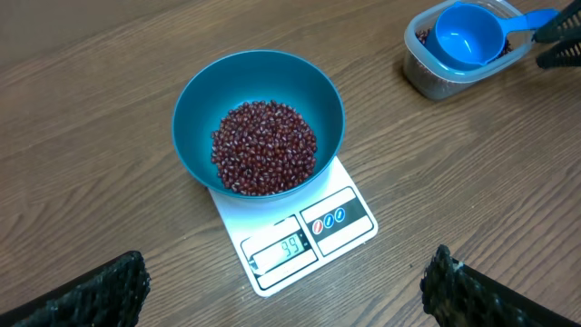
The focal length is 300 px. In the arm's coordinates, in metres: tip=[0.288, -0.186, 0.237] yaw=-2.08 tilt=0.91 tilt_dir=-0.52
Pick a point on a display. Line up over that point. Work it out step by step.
Display: at (285, 249)
Where the gripper would land: (286, 295)
Offset right in the picture: about -0.003 m
Offset up in the picture: about 0.046 m
Picture right, in the arm's axes = (cos(yaw), sin(yaw)) = (cos(-2.08), sin(-2.08)) = (-0.487, -0.873)
Picture up, in the arm's axes = (-sin(yaw), cos(yaw)) = (0.873, -0.487)
Move = offset right * picture right + offset up * picture up = -0.003 * (-0.487, -0.873) + 0.046 * (0.873, -0.487) = (0.042, -0.020) m
Goal = tip + move = (0.288, -0.186) + (0.042, -0.020) = (0.330, -0.206) m
Distance to move = sqrt(0.042^2 + (-0.020)^2) = 0.047 m
Lined up already (within 0.02 m)? 0.047 >= 0.02, so no
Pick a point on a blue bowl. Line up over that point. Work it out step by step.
Blue bowl: at (255, 75)
Where the gripper would land: (286, 295)
Offset right in the picture: about -0.041 m
Offset up in the picture: about 0.232 m
Picture right, in the arm's axes = (cos(yaw), sin(yaw)) = (cos(-2.08), sin(-2.08)) = (-0.487, -0.873)
Picture up, in the arm's axes = (-sin(yaw), cos(yaw)) = (0.873, -0.487)
Move = offset right * picture right + offset up * picture up = -0.041 * (-0.487, -0.873) + 0.232 * (0.873, -0.487) = (0.223, -0.077) m
Goal = tip + move = (0.288, -0.186) + (0.223, -0.077) = (0.511, -0.263) m
Distance to move = sqrt(0.223^2 + (-0.077)^2) = 0.236 m
Lined up already (within 0.02 m)? 0.236 >= 0.02, so no
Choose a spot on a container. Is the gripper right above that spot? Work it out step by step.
Container: at (438, 81)
Where the gripper would land: (286, 295)
Offset right in the picture: about 0.190 m
Offset up in the picture: about 0.252 m
Picture right, in the arm's axes = (cos(yaw), sin(yaw)) = (cos(-2.08), sin(-2.08)) = (-0.487, -0.873)
Picture up, in the arm's axes = (-sin(yaw), cos(yaw)) = (0.873, -0.487)
Move = offset right * picture right + offset up * picture up = 0.190 * (-0.487, -0.873) + 0.252 * (0.873, -0.487) = (0.127, -0.289) m
Goal = tip + move = (0.288, -0.186) + (0.127, -0.289) = (0.415, -0.475) m
Distance to move = sqrt(0.127^2 + (-0.289)^2) = 0.316 m
Lined up (within 0.02 m)? 0.316 >= 0.02, so no
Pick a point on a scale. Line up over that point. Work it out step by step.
Scale: at (293, 232)
Where the gripper would land: (286, 295)
Offset right in the picture: about 0.006 m
Offset up in the picture: about 0.064 m
Picture right, in the arm's axes = (cos(yaw), sin(yaw)) = (cos(-2.08), sin(-2.08)) = (-0.487, -0.873)
Picture up, in the arm's axes = (-sin(yaw), cos(yaw)) = (0.873, -0.487)
Move = offset right * picture right + offset up * picture up = 0.006 * (-0.487, -0.873) + 0.064 * (0.873, -0.487) = (0.053, -0.036) m
Goal = tip + move = (0.288, -0.186) + (0.053, -0.036) = (0.341, -0.222) m
Distance to move = sqrt(0.053^2 + (-0.036)^2) = 0.064 m
Lined up already (within 0.02 m)? 0.064 >= 0.02, so no
